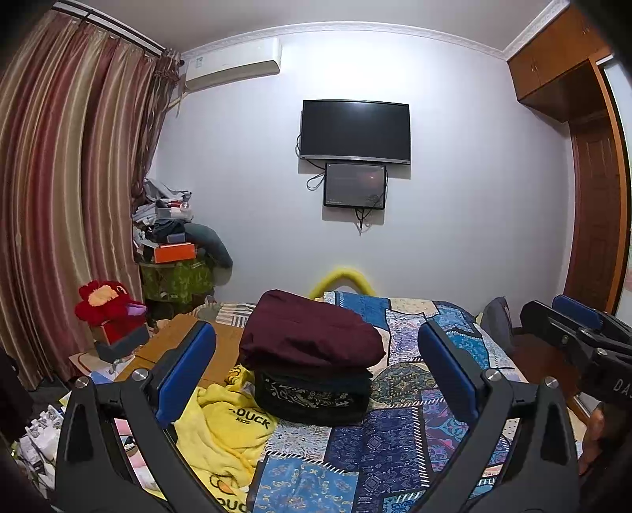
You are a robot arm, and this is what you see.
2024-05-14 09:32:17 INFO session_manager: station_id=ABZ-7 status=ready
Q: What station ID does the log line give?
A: ABZ-7
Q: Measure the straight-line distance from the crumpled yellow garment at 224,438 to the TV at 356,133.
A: That's roughly 1.55 m.
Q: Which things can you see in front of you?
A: I can see folded clothes, a yellow garment, a patchwork bedspread, striped curtains, wall-mounted screens, an air conditioner, a red plush toy and wooden cabinets.
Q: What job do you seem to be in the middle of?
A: It looks like I am folding and stacking clothes on a bed.
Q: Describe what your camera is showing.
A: It shows a bedroom with a stack of folded dark clothes and a crumpled yellow garment on a bed with a patchwork cover, with black and blue gripper jaws in the foreground and screens on the white wall behind.
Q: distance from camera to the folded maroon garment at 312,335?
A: About 0.43 m.
